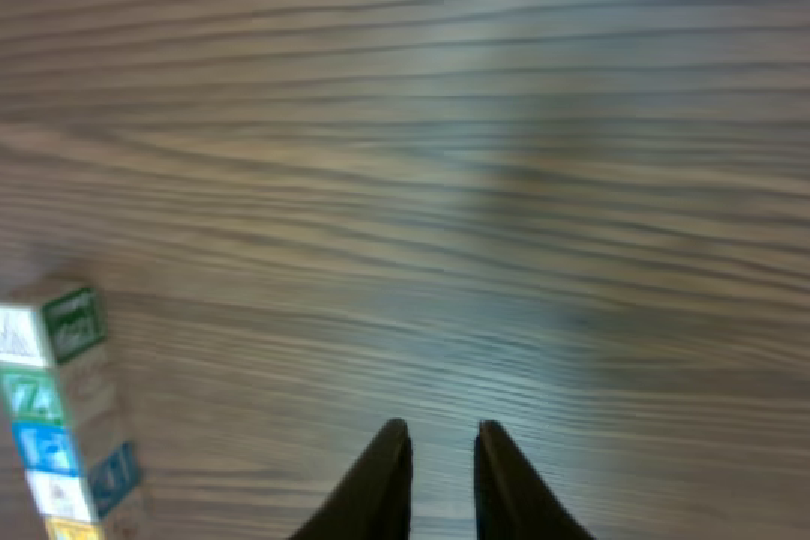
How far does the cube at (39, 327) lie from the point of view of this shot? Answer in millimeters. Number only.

204

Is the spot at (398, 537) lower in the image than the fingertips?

yes

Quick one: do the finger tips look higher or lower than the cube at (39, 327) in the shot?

lower

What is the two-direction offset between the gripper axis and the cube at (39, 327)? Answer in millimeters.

left by 170, down by 37

